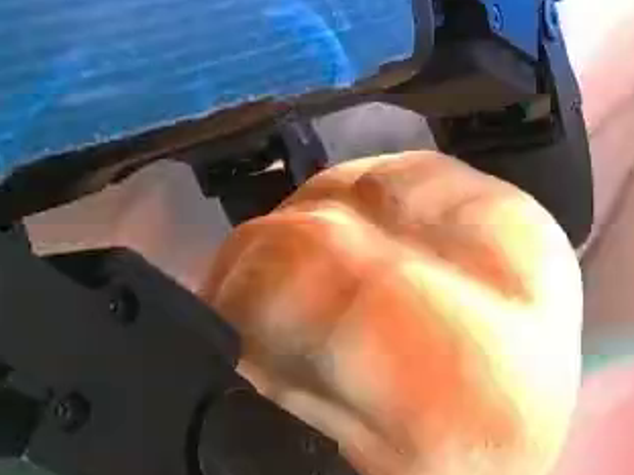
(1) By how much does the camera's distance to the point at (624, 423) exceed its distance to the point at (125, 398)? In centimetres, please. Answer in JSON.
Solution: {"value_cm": 21.8}
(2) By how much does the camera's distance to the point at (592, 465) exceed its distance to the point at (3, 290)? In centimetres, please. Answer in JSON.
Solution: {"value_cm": 22.3}
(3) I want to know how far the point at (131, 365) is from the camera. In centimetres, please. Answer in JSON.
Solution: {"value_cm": 8.6}
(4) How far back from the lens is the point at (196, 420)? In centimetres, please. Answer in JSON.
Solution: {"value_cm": 9.2}
